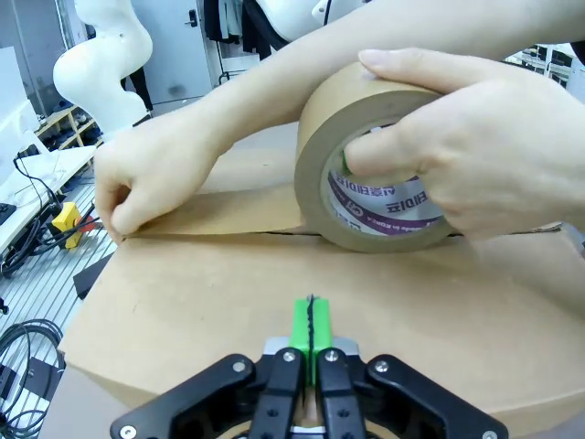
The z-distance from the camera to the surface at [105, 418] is 21.7cm.
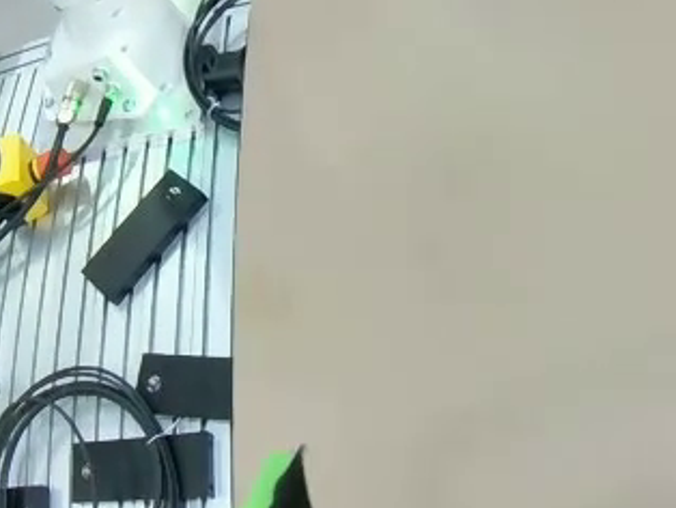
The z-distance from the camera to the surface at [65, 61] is 84.7cm.
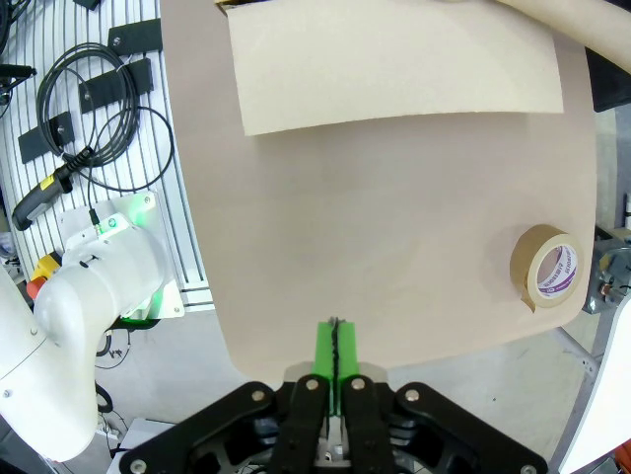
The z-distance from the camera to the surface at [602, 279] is 100.1cm.
